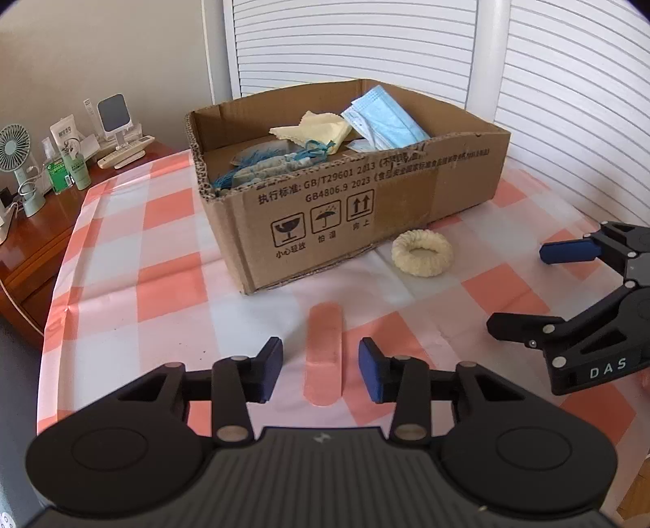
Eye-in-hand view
Operator: If the image were mirrored left-to-right, which side would the cream scrunchie seen at (422, 252) be on relative to the flat pink plaster strip seen at (323, 353), right or left?
(A) right
(B) left
Robot: B
Operator: To move the phone stand seen at (113, 118) to the centre of the picture, should it be slid right or left?
(A) left
(B) right
Robot: B
